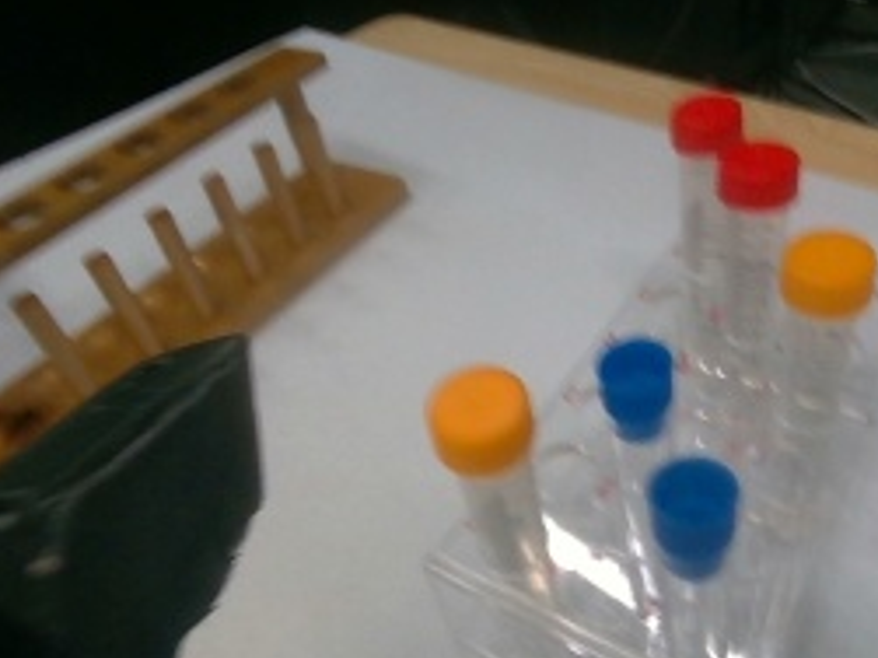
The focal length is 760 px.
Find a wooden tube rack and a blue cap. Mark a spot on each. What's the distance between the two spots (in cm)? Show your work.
Wooden tube rack: at (232, 278), depth ≈ 37.4 cm
Blue cap: at (690, 488), depth ≈ 13.5 cm
Offset in the image plane ≈ 18.7 cm
Depth offset = 37.4 - 13.5 = 23.9 cm
Straight-line distance = sqrt(offset in the image plane^2 + depth offset^2) = sqrt(18.7^2 + 23.9^2) = 30.3 cm
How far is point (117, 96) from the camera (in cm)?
105.6
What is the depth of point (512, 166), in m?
0.454
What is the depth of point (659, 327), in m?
0.236
